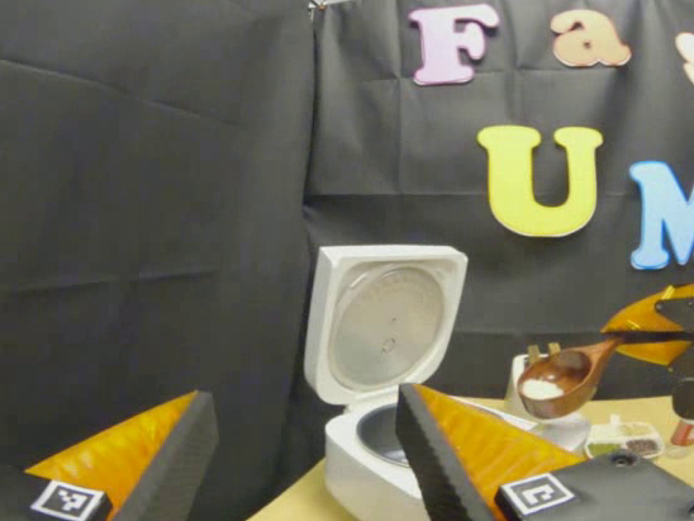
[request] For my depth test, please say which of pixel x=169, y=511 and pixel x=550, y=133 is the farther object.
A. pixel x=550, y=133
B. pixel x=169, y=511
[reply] A.
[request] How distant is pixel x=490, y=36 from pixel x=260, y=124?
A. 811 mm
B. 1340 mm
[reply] A.
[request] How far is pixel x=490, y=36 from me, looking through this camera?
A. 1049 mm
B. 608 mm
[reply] A.
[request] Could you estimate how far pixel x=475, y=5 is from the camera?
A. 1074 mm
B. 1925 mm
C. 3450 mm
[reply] A.
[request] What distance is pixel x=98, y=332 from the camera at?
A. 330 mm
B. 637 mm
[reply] B.
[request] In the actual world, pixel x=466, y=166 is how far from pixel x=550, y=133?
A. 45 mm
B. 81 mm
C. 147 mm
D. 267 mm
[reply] D.
